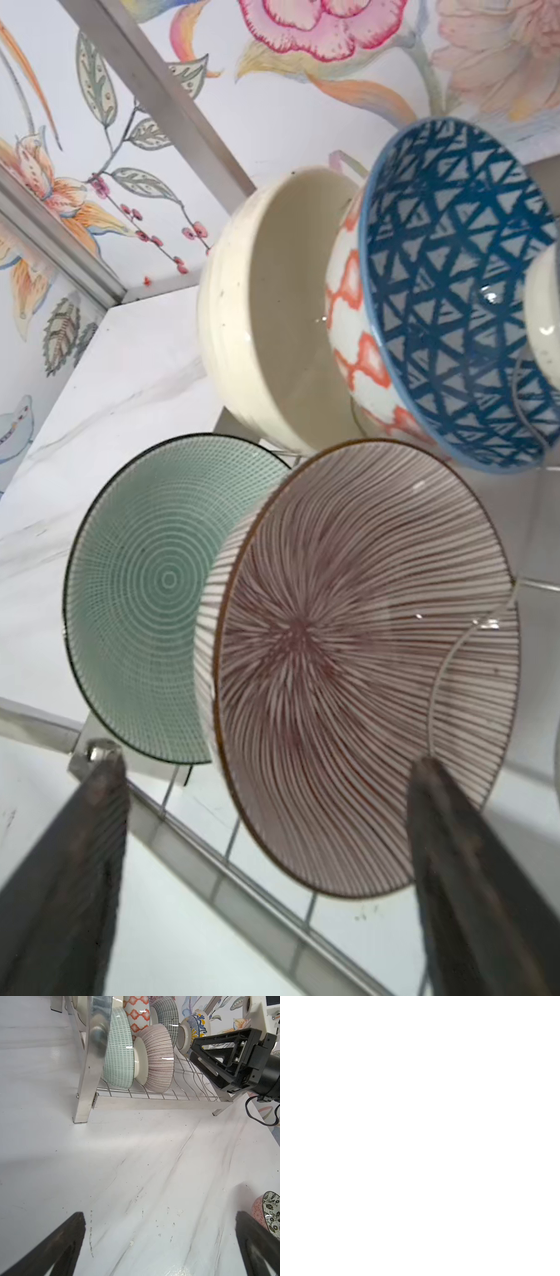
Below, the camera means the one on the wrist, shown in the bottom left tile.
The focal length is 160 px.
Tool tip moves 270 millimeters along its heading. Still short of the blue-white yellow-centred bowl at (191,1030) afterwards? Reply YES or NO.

YES.

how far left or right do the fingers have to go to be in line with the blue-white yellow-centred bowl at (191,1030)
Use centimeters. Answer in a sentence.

Lining my fingers up with the blue-white yellow-centred bowl at (191,1030) takes a sideways move of 8.5 centimeters right.

